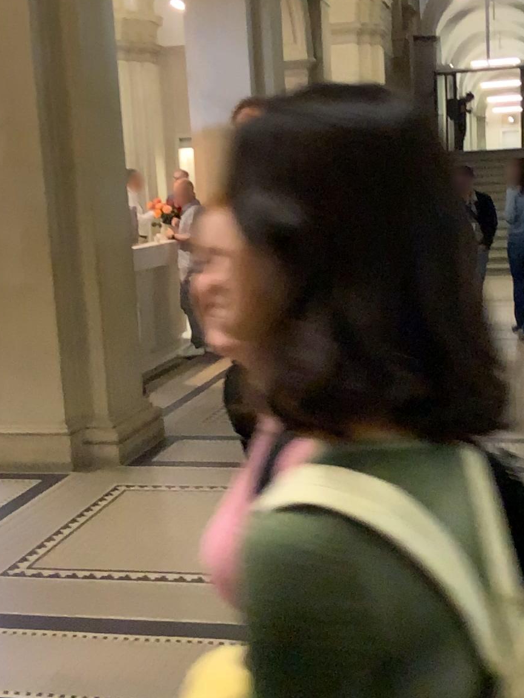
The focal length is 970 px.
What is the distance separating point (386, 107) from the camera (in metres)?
0.78

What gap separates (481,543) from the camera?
28.7 inches

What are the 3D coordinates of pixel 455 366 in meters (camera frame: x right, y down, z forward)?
(0.15, 0.01, 0.76)

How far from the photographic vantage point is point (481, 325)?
0.78 metres

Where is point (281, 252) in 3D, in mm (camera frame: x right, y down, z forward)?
(17, -79, 791)

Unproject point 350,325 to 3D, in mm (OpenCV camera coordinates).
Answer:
(69, -18, 750)

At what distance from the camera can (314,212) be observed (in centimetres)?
76

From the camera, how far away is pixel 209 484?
503 centimetres

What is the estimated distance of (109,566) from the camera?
4195 mm

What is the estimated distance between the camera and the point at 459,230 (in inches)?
29.6

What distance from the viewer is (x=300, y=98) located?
2.64 ft

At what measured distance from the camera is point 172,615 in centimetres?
370

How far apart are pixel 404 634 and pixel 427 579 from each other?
42 mm
